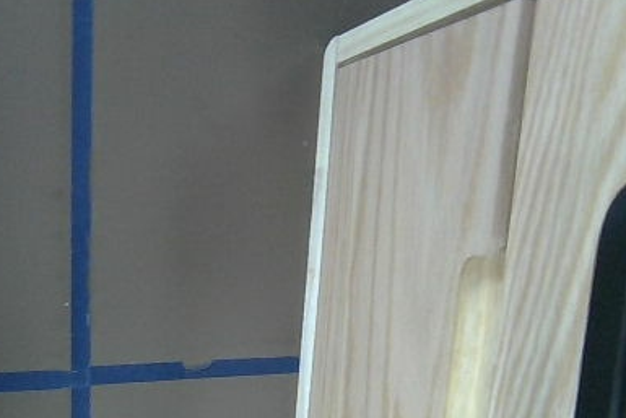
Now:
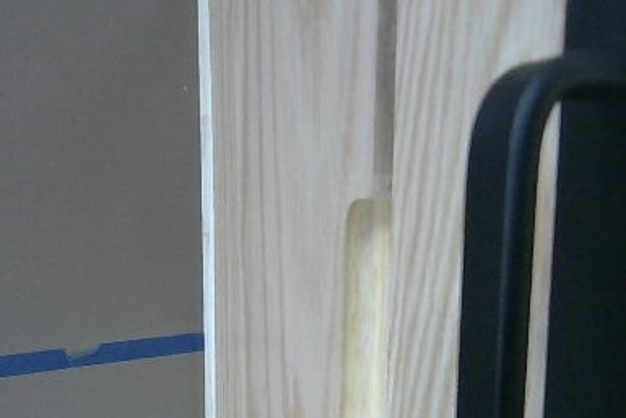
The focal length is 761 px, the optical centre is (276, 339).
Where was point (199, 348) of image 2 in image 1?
[294, 370]
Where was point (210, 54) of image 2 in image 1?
[331, 117]
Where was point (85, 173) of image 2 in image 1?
[215, 211]
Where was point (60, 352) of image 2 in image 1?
[179, 364]
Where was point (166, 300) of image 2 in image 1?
[272, 325]
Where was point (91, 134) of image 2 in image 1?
[224, 178]
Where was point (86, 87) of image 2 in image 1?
[224, 138]
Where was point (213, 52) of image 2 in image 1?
[335, 117]
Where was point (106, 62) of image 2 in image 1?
[242, 118]
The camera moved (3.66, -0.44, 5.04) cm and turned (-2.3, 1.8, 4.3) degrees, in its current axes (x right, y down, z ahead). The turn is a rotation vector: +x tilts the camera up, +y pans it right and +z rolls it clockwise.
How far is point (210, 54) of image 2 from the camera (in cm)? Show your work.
In image 1: (331, 117)
Lens distortion: small
Corrected for the turn = (331, 117) rotated by (2.3, -1.8, -4.3) degrees = (289, 81)
Parallax in x = 289 - 210 = 79 px
Pixels from centre = 289 - 276 = 13 px
Depth = (focal length × move right - pixels from centre × move ahead) / parallax = (761 × 3.66 - 13 × 5.04) / 79 = (2785.26 - 65.52) / 79 = 2719.74 / 79 = 34.4 cm
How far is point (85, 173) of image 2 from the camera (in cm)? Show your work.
In image 1: (215, 211)
Lens distortion: small
Corrected for the turn = (215, 211) rotated by (2.3, -1.8, -4.3) degrees = (180, 185)
Parallax in x = 180 - 85 = 95 px
Pixels from centre = 180 - 276 = -96 px
Depth = (focal length × move right - pixels from centre × move ahead) / parallax = (761 × 3.66 - (-96) × 5.04) / 95 = (2785.26 - (-483.84)) / 95 = 3269.1 / 95 = 34.4 cm
